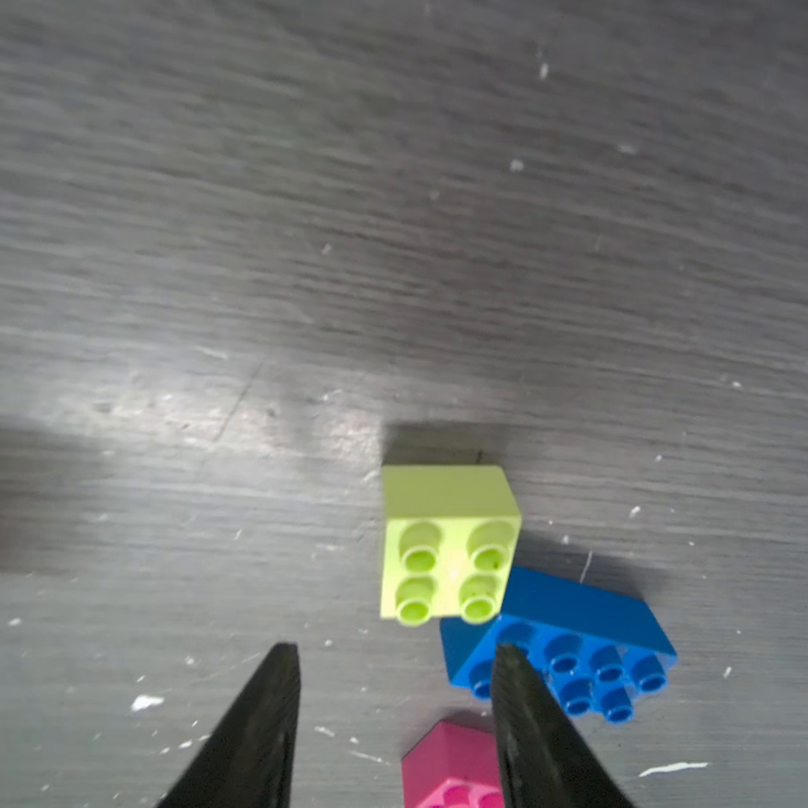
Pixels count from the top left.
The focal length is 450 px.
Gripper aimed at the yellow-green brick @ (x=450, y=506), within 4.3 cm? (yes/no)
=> yes
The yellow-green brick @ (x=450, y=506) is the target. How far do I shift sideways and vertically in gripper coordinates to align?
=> right: 1.0 cm; up: 2.0 cm
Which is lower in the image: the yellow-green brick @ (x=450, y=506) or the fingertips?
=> the fingertips
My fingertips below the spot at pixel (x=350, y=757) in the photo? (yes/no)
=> no
